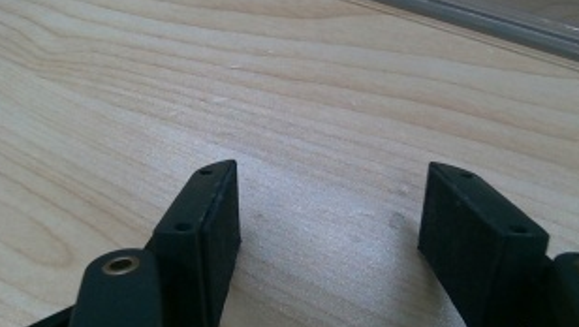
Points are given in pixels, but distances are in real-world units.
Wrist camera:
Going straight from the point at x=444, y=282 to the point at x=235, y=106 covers 0.083 m.
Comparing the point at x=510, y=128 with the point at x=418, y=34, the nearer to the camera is the point at x=510, y=128.
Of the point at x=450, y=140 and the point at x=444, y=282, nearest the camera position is the point at x=444, y=282.
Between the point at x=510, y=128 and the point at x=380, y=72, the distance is 0.046 m.
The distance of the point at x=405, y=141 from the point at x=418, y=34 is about 0.048 m.
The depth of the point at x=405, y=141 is 0.128 m.
